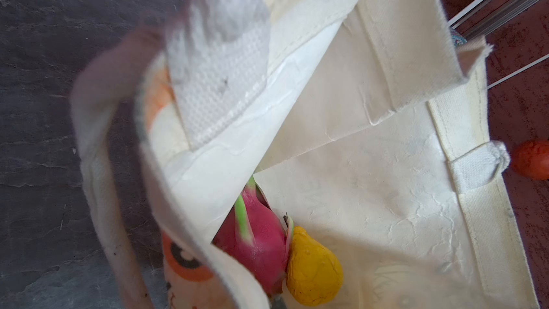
1. Could you tell me whether the yellow fruit at pixel column 313, row 268 would fit into a gap 1 in wide?
A. No
B. Yes
A.
2. How much distance lies between the pink dragon fruit at pixel column 250, row 237 and the yellow fruit at pixel column 313, row 268, point to point?
A. 3 in
B. 2 in
C. 6 in
D. 11 in
A.
3. What's the range from the camera to the yellow fruit at pixel column 313, row 268?
A. 13 in
B. 9 in
C. 19 in
D. 27 in
B.
